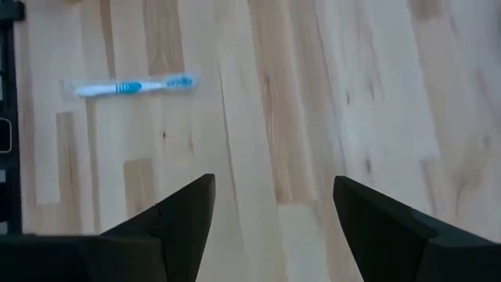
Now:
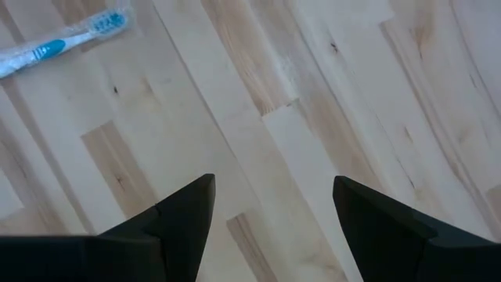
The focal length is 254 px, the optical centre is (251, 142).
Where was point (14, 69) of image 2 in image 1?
[99, 93]
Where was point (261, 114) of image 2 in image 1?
[278, 203]
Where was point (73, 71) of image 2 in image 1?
[139, 109]
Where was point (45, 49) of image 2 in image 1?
[125, 86]
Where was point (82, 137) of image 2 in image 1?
[124, 162]
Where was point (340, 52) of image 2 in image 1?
[374, 173]
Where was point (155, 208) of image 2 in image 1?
on the gripper
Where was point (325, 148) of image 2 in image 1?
[327, 259]
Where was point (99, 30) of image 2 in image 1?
[169, 85]
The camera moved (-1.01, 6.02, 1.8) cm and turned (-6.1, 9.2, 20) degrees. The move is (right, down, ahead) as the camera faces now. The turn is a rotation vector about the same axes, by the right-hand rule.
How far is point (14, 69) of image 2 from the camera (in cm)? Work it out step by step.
Same point in image 1: (99, 93)
Lens distortion: small
Corrected for the turn = (99, 93) rotated by (6.1, -9.2, -20) degrees = (20, 128)
Shift in y = 128 - 69 = 59 px
Pixels from centre = 128 - 142 = -14 px
Depth = (focal length · move down - pixels from centre · move ahead) / shift = (254 · 6.02 - (-14) · 1.8) / 59 = (1529.08 - (-25.2)) / 59 = 1554.28 / 59 = 26.3 cm
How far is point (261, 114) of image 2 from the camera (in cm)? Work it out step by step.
Same point in image 1: (278, 203)
Lens distortion: small
Corrected for the turn = (278, 203) rotated by (6.1, -9.2, -20) degrees = (252, 170)
Shift in y = 170 - 114 = 56 px
Pixels from centre = 170 - 142 = 28 px
Depth = (focal length · move down - pixels from centre · move ahead) / shift = (254 · 6.02 - 28 · 1.8) / 56 = (1529.08 - 50.4) / 56 = 1478.68 / 56 = 26.4 cm
